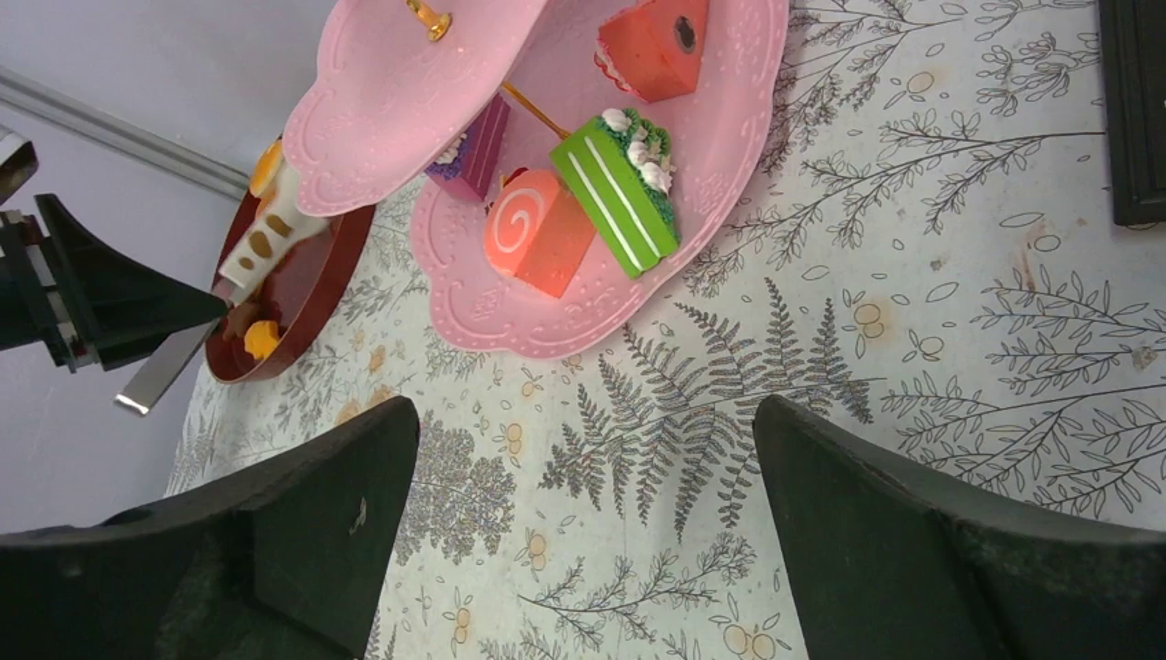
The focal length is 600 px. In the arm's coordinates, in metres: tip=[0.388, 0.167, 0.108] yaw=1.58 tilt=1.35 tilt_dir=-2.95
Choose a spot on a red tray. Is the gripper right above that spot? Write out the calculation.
Red tray: pixel (310, 305)
Going straight down, the gripper lands at: (766, 469)
Gap right in the picture ≈ -0.361 m
Gap up in the picture ≈ 0.175 m
Picture right, in the arm's axes = (cos(yaw), sin(yaw)) = (cos(1.58), sin(1.58)) = (-0.009, 1.000)
Picture up, in the arm's axes = (-sin(yaw), cos(yaw)) = (-1.000, -0.009)
Move = gap right * picture right + gap up * picture up = -0.361 * (-0.009, 1.000) + 0.175 * (-1.000, -0.009) = (-0.172, -0.363) m
Target = tip + move = (0.388, 0.167) + (-0.172, -0.363) = (0.216, -0.196) m
Distance to move = sqrt((-0.172)^2 + (-0.363)^2) = 0.402 m
Lined up (within 0.02 m)? 0.402 >= 0.02, so no
